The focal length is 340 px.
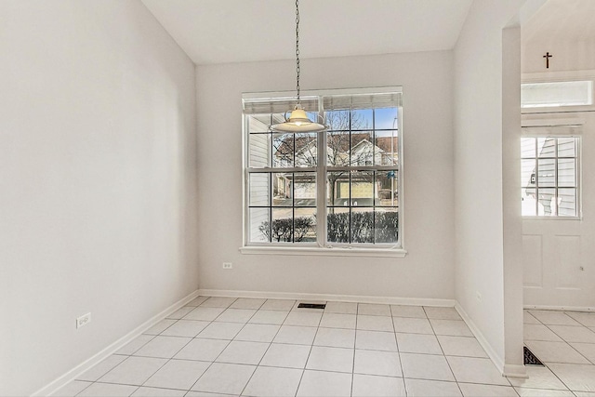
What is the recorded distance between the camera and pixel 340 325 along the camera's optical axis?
3.40 meters

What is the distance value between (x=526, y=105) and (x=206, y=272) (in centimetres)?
423

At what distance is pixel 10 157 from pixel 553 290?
16.3 feet

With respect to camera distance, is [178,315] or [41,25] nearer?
[41,25]

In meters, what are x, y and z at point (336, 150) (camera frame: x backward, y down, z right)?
(-4.27, -0.60, 0.48)

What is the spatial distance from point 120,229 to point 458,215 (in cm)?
340

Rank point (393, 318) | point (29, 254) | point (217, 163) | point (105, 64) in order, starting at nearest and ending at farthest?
point (29, 254)
point (105, 64)
point (393, 318)
point (217, 163)

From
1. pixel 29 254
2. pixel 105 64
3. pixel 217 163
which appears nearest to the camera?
pixel 29 254

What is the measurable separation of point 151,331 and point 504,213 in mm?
3223

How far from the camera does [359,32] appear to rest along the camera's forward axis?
3.68m

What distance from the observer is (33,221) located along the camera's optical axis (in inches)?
85.5

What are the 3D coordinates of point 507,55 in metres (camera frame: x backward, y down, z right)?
(-2.48, -1.03, 1.51)

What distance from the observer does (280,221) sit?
14.5 feet

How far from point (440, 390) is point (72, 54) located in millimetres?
3459

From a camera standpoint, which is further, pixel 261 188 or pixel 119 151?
pixel 261 188

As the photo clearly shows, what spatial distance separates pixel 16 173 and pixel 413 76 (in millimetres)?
3819

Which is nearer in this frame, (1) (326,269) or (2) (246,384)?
(2) (246,384)

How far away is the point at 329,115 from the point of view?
14.0 ft

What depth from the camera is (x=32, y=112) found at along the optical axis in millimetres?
2162

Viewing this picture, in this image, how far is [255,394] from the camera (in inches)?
87.7

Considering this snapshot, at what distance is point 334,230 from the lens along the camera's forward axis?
4.29m

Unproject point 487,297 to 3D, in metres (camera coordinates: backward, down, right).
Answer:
(-2.84, 0.81, 1.57)

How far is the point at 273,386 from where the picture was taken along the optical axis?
2.32 metres
